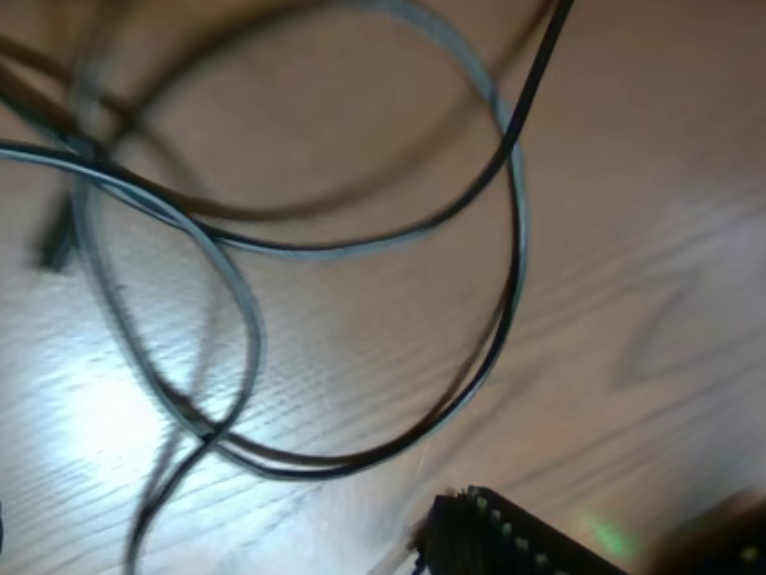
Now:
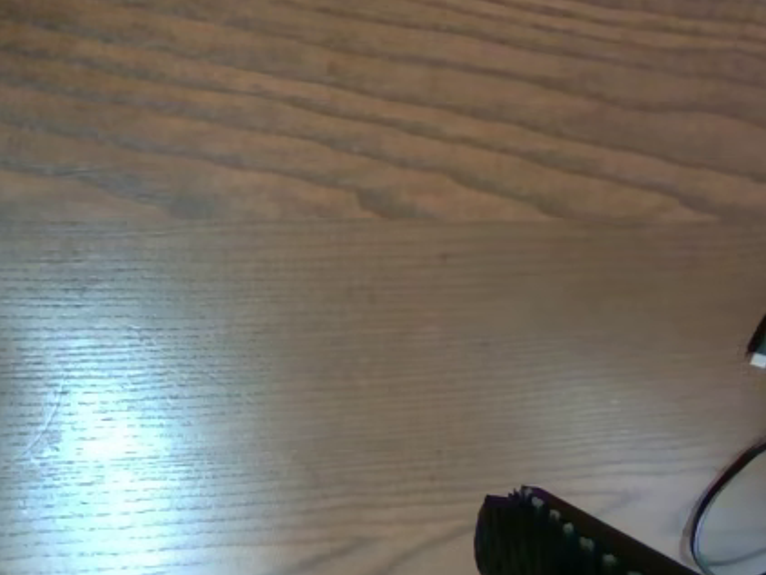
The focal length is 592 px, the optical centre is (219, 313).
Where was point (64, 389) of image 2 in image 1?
out of view
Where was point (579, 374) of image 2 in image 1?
[325, 262]
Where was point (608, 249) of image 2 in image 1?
[240, 74]
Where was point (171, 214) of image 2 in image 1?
out of view
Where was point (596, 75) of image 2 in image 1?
out of view
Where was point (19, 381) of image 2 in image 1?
out of view
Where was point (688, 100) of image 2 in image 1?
out of view
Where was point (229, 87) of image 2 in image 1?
out of view
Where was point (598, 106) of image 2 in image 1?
out of view
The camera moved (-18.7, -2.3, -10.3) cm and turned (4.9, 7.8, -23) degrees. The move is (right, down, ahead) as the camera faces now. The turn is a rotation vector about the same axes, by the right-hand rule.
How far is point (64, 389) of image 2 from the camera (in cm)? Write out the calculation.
In image 1: out of view, so can't triangulate
Depth ≈ 24.5 cm
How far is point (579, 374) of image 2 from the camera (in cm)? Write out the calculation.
In image 1: (325, 262)
Lens distortion: small
Without the rotation = (325, 262) rotated by (-4.9, -7.8, 23) degrees = (247, 341)
Disparity in x = 247 - 579 = -332 px
Pixels from centre = 247 - 219 = 28 px
Depth = (focal length * move right - pixels from centre * move ahead) / disparity = (592 * (-18.7) - 28 * (-10.3)) / (-332) = (-11070.4 - (-288.4)) / (-332) = -10782 / (-332) = 32.5 cm
